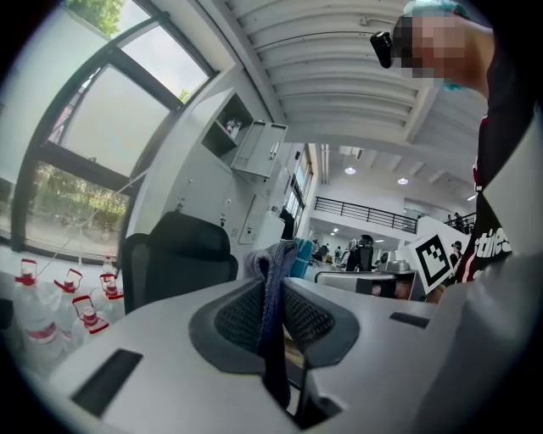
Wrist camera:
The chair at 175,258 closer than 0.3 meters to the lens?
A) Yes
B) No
B)

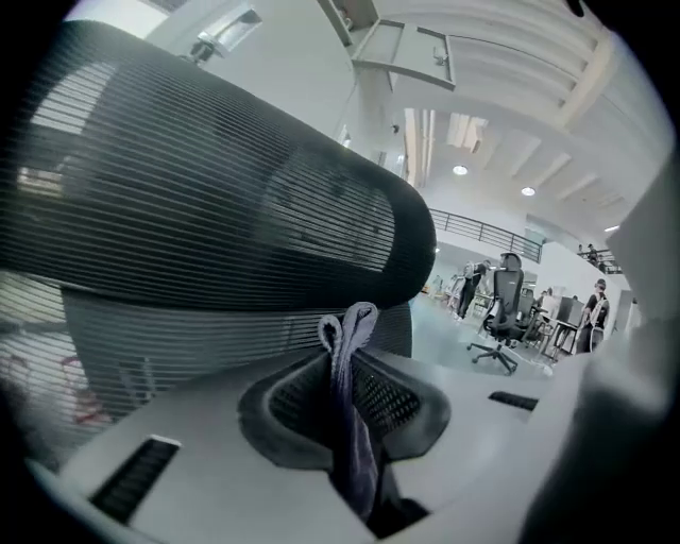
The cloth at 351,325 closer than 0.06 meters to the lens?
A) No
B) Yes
A)

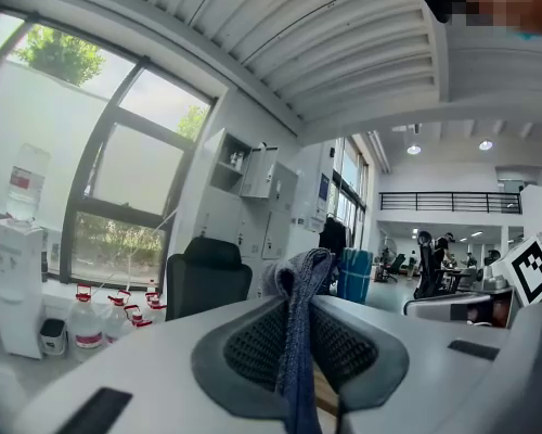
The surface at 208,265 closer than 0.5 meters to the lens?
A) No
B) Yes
A)

